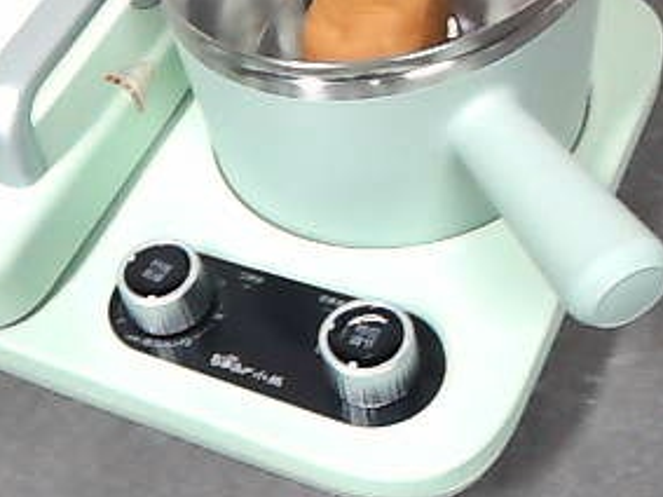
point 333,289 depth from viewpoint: 40.4 cm
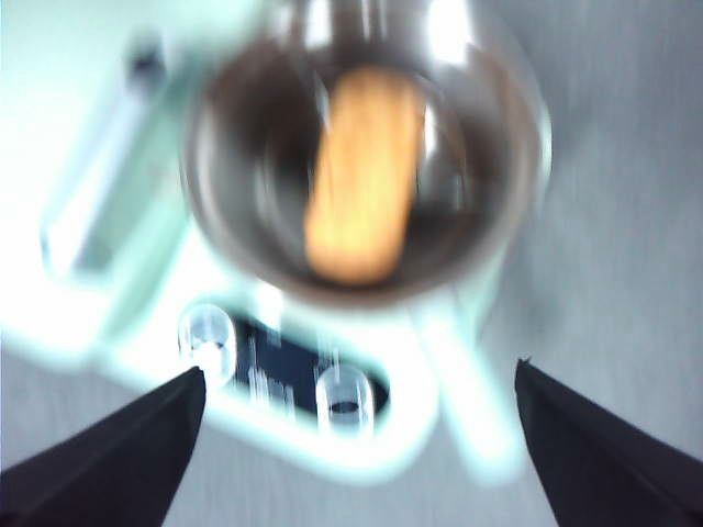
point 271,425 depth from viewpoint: 29.7 cm
